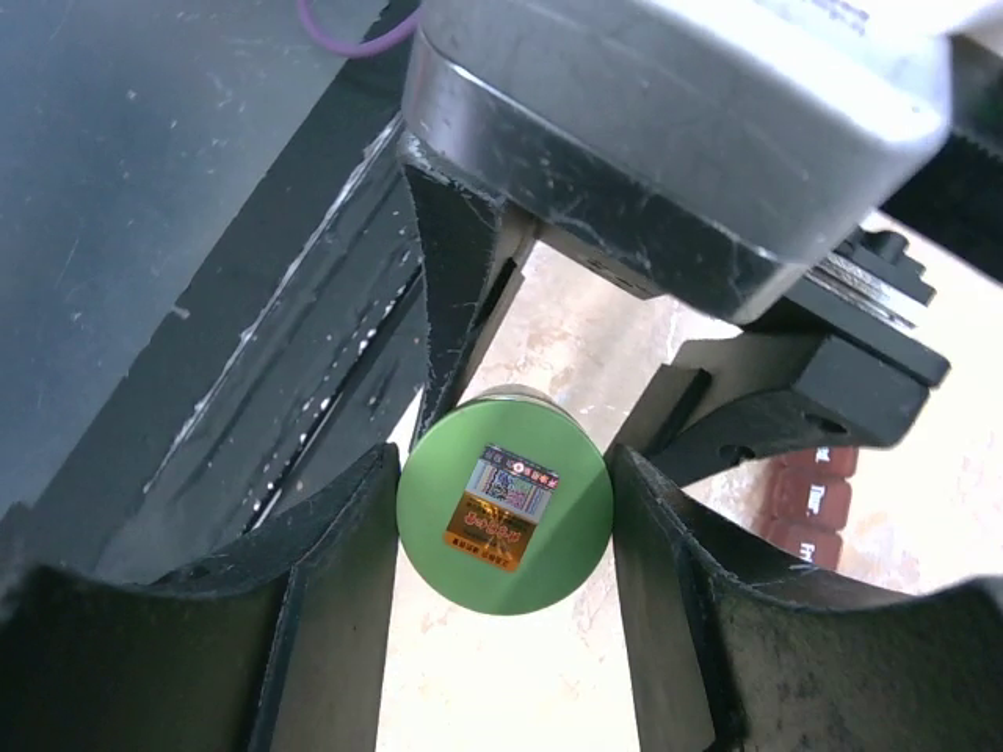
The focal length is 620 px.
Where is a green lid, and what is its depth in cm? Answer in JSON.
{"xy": [503, 492], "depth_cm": 13.9}
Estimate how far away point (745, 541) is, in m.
0.088
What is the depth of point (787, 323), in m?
0.115
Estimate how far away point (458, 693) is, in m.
0.349
